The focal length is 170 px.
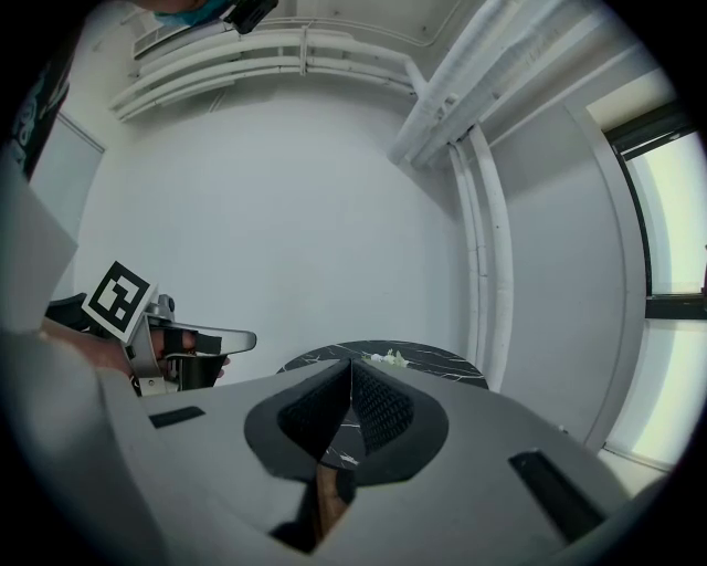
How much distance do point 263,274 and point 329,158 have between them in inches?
33.51

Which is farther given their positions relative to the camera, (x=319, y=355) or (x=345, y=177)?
(x=345, y=177)

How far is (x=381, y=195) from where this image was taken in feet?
3.38

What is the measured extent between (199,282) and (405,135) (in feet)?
5.02

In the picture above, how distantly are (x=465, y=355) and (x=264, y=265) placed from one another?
4.662 ft

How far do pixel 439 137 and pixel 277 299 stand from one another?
4.537 feet

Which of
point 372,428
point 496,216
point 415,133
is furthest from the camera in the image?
point 415,133

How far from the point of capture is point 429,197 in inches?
43.76

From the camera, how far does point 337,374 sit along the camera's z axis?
85mm

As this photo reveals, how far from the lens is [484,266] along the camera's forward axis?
2.449 ft

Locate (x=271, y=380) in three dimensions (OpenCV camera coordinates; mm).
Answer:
(-41, 50, 71)

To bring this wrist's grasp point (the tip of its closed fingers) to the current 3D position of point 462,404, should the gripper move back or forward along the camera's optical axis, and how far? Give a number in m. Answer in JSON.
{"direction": "back", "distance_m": 0.055}

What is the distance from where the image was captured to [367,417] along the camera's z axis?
0.269 feet

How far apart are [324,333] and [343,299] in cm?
22.5

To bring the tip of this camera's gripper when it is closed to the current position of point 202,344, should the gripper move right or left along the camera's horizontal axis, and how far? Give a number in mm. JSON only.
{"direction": "left", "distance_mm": 149}

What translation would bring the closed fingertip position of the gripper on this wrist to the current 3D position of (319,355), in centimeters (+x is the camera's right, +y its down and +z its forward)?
(-15.9, 31.3, 66.0)

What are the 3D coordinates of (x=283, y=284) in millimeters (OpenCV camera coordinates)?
(-385, 22, 870)

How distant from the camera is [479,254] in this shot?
2.521 feet

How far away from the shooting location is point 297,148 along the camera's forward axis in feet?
2.98

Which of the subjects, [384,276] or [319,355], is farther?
[384,276]

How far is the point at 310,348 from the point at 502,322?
1.01 meters

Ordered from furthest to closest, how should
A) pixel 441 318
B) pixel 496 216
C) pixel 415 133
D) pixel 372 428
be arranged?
1. pixel 441 318
2. pixel 415 133
3. pixel 496 216
4. pixel 372 428

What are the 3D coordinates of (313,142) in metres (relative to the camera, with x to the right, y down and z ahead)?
(-0.279, -0.951, 0.935)

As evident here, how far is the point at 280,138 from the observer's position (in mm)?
878

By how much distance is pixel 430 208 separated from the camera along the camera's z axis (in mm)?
1108

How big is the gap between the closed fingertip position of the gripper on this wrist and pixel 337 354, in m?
0.75
